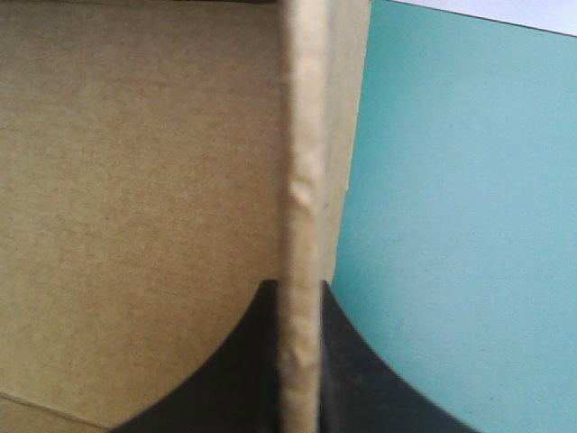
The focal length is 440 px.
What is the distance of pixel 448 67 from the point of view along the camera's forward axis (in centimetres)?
38.8

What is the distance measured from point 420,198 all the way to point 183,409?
30.9 centimetres

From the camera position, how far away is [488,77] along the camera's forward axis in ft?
1.236

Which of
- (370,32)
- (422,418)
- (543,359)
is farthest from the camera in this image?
(370,32)

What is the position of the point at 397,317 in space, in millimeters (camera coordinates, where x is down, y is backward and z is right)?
(86, -318, 78)

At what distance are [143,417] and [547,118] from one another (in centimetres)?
37.7

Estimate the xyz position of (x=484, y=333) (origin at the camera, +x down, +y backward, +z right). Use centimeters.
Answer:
(9.3, -30.2, 13.3)

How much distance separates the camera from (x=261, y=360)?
0.080 m

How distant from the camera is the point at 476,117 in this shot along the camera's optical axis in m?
0.365

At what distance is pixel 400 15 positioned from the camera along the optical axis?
0.420 meters

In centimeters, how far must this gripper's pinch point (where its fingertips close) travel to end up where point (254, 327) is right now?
3.2

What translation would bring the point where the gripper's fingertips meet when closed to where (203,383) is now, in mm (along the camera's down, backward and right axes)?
(-2, 50, -15)

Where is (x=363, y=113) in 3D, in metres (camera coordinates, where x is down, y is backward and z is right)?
(-0.072, -0.388, 0.067)

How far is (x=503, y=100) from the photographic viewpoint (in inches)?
14.40

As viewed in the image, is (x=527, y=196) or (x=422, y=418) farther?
(x=527, y=196)

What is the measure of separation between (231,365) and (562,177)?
0.334 metres

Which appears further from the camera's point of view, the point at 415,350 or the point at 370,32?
the point at 370,32

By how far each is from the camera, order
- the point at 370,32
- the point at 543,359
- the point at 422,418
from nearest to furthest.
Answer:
the point at 422,418 < the point at 543,359 < the point at 370,32

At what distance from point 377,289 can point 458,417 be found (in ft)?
0.308

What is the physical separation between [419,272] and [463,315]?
0.131 feet

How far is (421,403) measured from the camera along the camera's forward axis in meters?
0.068

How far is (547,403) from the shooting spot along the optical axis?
11.00 inches

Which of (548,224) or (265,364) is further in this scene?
(548,224)

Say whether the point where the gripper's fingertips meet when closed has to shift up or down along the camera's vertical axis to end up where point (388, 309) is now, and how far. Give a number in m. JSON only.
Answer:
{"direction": "down", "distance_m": 0.050}

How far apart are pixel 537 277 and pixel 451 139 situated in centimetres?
12.1

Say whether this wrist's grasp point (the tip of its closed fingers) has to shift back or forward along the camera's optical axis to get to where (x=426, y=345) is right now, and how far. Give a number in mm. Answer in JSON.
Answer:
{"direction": "forward", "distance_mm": 184}

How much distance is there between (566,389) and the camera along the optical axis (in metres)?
0.280
